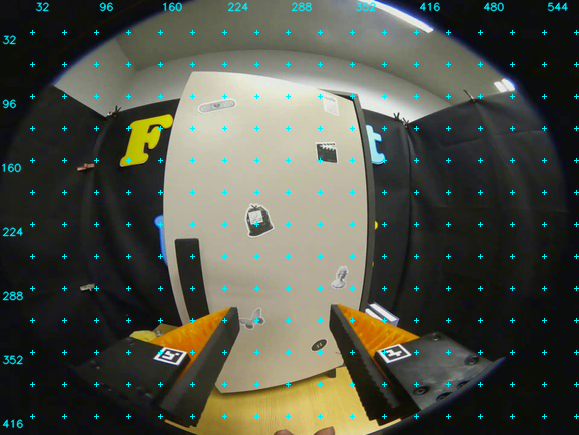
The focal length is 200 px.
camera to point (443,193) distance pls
~0.779 metres

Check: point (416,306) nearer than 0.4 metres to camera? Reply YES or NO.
NO

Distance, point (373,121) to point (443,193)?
~0.607 metres

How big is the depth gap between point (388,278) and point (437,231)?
~0.144 metres

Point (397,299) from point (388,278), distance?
~0.200 metres

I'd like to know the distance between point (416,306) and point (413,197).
~0.722 metres

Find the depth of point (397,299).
~0.967 metres

